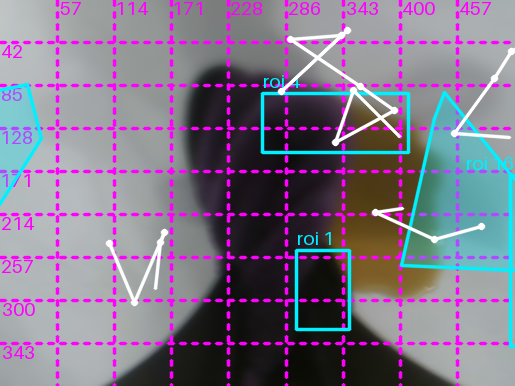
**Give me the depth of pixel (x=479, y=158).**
roughly 133 millimeters

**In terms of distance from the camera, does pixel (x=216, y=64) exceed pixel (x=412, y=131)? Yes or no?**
yes

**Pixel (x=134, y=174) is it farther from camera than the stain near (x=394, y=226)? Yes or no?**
yes

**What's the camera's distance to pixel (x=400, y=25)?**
roughly 133 millimeters

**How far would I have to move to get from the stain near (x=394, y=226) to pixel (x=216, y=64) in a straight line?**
roughly 91 millimeters

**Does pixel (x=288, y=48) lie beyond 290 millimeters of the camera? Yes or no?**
no

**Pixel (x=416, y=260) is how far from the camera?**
roughly 148 millimeters

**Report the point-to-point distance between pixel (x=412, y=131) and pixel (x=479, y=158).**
roughly 22 millimeters

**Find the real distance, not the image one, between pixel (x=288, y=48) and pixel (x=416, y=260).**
roughly 89 millimeters

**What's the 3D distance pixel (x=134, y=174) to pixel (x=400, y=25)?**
roughly 126 millimeters

